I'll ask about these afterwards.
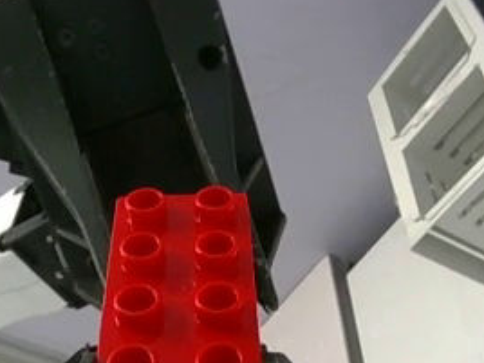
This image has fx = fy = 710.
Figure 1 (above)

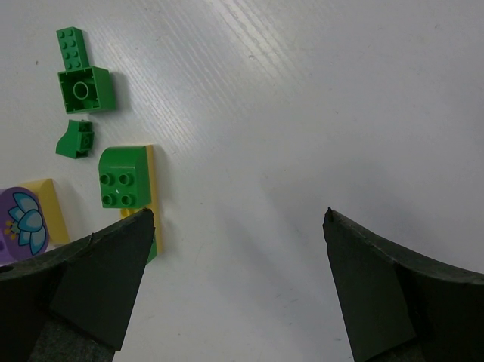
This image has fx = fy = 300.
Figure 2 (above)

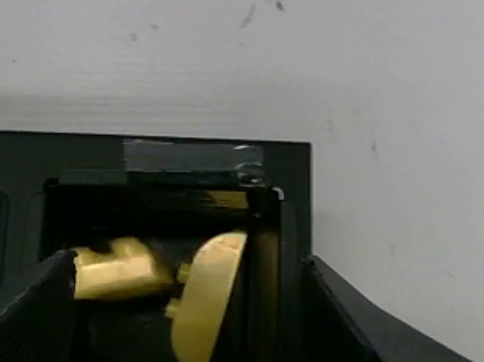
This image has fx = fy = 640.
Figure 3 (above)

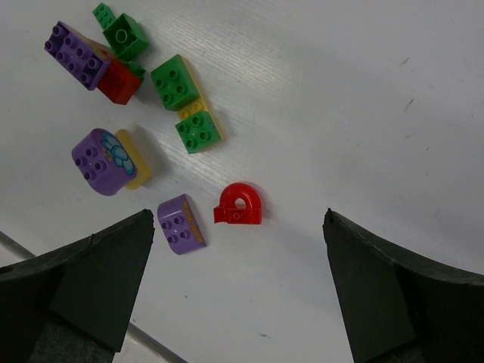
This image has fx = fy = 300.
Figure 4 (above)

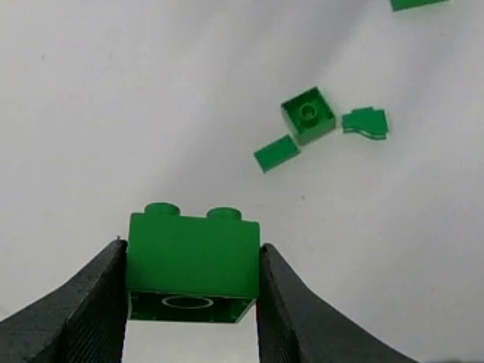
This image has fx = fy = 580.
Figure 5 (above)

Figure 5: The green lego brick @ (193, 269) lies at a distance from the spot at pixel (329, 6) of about 0.41 m.
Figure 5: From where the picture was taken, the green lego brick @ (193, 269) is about 0.14 m away.
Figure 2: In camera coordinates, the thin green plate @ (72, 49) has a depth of 0.23 m.
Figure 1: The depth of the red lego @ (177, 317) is 0.14 m.
